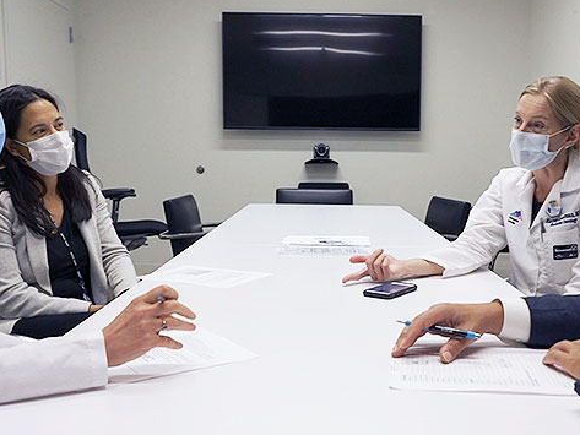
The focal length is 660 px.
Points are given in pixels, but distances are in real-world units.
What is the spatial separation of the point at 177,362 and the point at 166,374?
52mm

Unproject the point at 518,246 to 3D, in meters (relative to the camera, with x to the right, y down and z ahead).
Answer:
(0.75, 0.10, 2.12)

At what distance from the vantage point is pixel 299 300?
1654 millimetres

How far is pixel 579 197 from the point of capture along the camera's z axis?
6.42ft

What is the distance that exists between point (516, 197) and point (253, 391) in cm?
143

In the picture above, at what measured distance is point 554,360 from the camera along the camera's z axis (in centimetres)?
110

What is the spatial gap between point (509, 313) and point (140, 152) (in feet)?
16.0

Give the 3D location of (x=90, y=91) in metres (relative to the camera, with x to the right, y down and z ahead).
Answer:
(-1.70, -1.08, 5.74)

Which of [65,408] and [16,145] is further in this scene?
[16,145]

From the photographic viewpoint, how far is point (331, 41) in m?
5.56

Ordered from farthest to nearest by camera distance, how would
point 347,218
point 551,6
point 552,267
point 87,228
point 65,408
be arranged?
point 551,6
point 347,218
point 87,228
point 552,267
point 65,408

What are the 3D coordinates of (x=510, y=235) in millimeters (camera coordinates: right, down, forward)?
(739, 61, 2152)

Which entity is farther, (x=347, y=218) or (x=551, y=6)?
(x=551, y=6)

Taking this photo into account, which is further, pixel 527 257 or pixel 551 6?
pixel 551 6

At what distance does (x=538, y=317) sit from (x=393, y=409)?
44cm

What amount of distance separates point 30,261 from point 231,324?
3.54 feet

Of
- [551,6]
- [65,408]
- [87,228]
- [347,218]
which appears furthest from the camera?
[551,6]

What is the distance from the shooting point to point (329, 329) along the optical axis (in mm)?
1393

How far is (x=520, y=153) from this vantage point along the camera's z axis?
80.8 inches

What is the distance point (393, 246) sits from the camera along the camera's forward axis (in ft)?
8.28

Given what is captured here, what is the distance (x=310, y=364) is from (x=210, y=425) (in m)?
0.29

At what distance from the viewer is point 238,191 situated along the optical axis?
575 cm

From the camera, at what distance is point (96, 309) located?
214 cm
